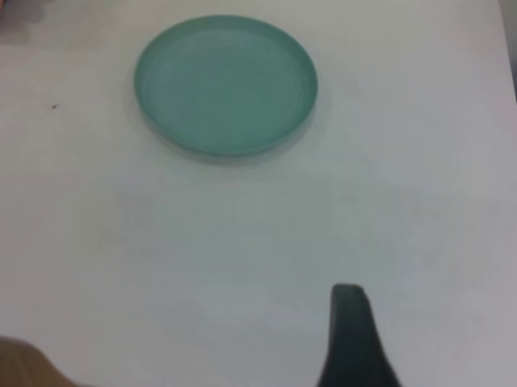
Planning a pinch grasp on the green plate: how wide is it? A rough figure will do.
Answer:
205 mm
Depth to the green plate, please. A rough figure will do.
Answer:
567 mm
